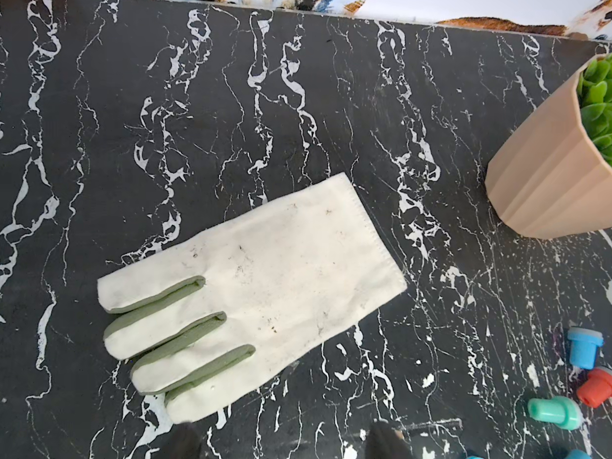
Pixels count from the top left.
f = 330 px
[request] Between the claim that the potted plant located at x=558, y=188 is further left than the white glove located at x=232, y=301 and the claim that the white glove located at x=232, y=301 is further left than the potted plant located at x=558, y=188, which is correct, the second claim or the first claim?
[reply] the second claim
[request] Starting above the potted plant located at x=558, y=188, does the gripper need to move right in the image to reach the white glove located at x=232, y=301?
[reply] no
